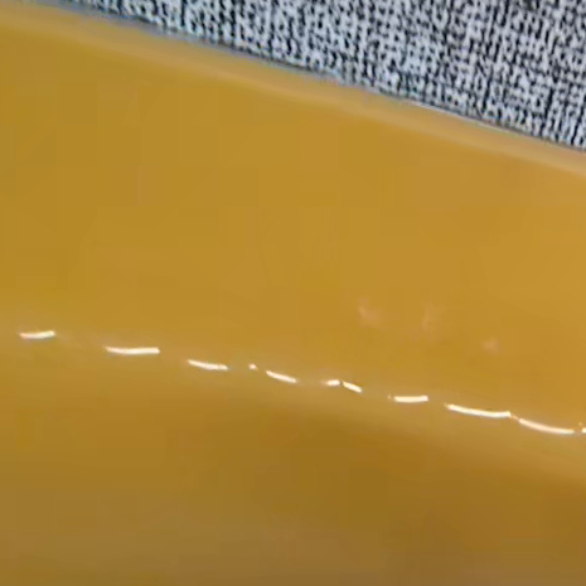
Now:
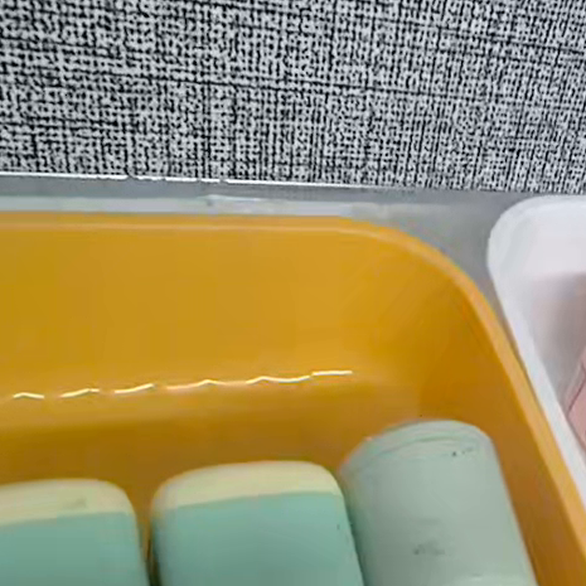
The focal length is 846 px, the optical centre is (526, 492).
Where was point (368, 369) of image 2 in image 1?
out of view
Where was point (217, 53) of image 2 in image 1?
out of view
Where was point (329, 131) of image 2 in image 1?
out of view
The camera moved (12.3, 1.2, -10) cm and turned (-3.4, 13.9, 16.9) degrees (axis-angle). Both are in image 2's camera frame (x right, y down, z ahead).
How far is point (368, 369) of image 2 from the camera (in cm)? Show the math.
In image 1: out of view, so can't triangulate
Depth ≈ 36.7 cm
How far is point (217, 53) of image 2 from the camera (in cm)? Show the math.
In image 1: out of view, so can't triangulate
Depth ≈ 40.5 cm
